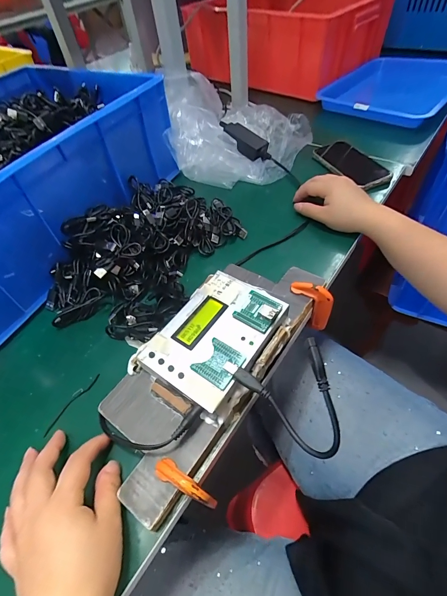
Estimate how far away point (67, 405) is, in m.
0.330
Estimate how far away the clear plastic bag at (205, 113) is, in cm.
58.5
